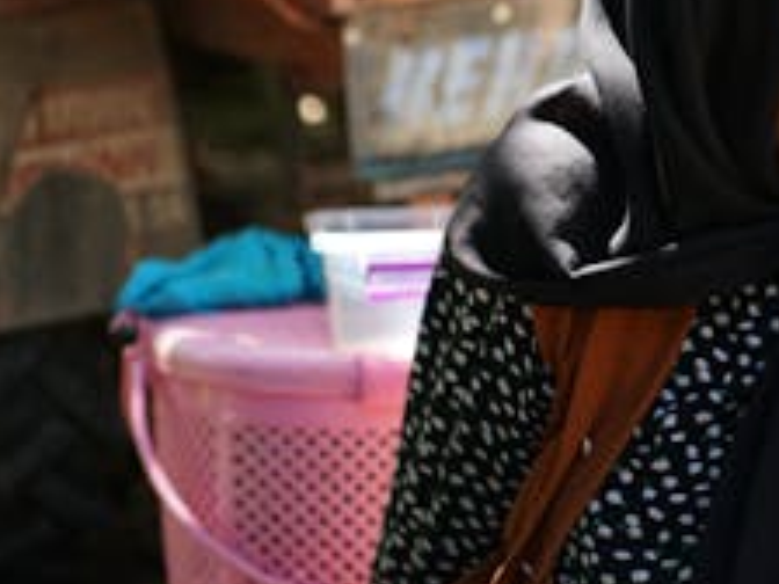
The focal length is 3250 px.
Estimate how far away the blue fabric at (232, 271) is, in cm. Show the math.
Opposite edges: (118, 291), (323, 271)
True size ~ 27.3 cm
Size in the image = sqrt((323 - 118)**2 + (291 - 271)**2) = 206 px
Distance from the camera = focal length * true size / size in the image = 3250 * 27.3 / 206 = 430.7 cm
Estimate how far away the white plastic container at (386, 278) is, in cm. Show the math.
Opposite edges: (388, 206), (389, 351)
True size ~ 18.0 cm
Size in the image = sqrt((389 - 388)**2 + (351 - 206)**2) = 145 px
Distance from the camera = focal length * true size / size in the image = 3250 * 18.0 / 145 = 403.4 cm
